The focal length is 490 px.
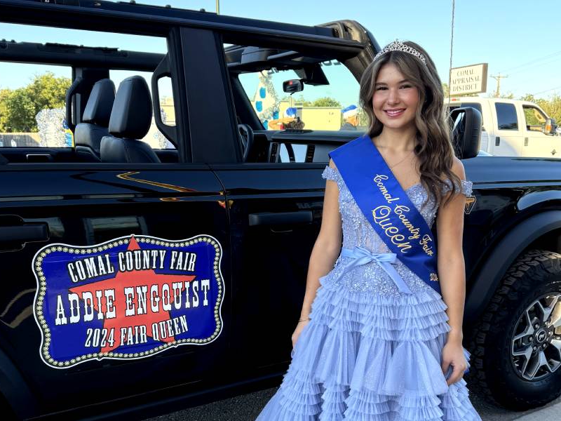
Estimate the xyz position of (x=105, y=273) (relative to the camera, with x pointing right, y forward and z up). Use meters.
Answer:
(-0.54, 1.50, -0.19)

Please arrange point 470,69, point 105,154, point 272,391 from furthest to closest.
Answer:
point 470,69 → point 272,391 → point 105,154

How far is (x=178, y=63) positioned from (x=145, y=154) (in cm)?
47

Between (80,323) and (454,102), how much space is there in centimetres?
1010

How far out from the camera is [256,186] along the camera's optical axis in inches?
71.2

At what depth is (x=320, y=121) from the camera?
7.93 ft

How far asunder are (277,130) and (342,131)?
0.54 m

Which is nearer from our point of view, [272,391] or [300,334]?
[300,334]

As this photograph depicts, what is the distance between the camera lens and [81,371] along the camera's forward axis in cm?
151

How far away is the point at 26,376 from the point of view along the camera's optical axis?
1.45 m

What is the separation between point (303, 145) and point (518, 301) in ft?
4.26

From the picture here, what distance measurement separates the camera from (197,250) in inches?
64.9

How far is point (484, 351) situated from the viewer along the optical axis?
2.28m

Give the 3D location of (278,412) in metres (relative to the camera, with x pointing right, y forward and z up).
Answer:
(-0.01, 1.52, -0.63)

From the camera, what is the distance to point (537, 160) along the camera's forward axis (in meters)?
2.58

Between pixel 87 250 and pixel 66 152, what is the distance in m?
2.15

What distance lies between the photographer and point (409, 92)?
138 centimetres

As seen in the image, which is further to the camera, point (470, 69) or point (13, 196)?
point (470, 69)

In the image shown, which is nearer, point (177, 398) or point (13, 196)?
point (13, 196)

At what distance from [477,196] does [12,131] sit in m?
2.37

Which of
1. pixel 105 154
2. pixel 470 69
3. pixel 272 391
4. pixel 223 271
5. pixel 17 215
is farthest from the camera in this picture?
pixel 470 69

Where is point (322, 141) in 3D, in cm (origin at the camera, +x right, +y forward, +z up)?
(21, 244, 35)

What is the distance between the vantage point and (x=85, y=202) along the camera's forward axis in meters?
1.49
